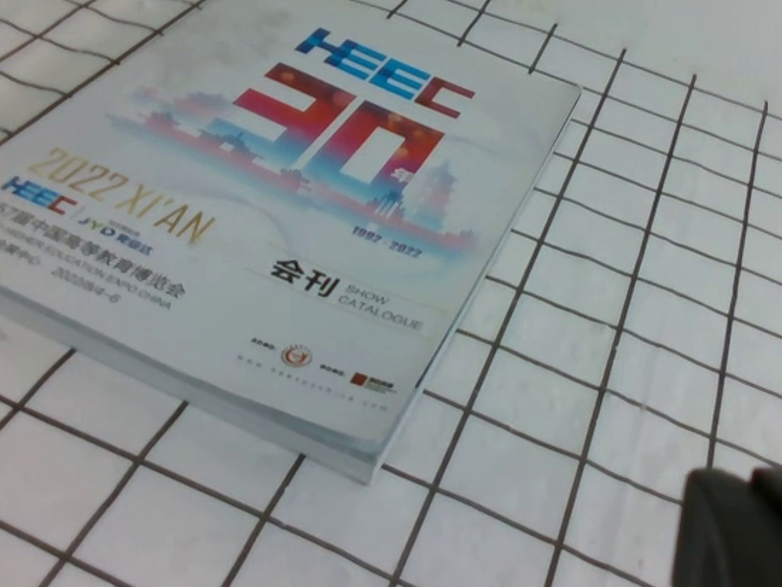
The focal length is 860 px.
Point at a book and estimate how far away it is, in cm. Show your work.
Position in the image: (263, 198)
Edges: (72, 98), (477, 290)
Apparent span = √((477 - 72)² + (290 - 98)²) = 448 px
Actual span ≈ 20.8 cm
Depth = focal length · actual span / apparent span = 860 · 20.8 / 448 = 39.9 cm
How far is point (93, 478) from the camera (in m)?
0.29
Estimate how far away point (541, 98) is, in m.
0.49
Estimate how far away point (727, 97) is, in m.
0.54
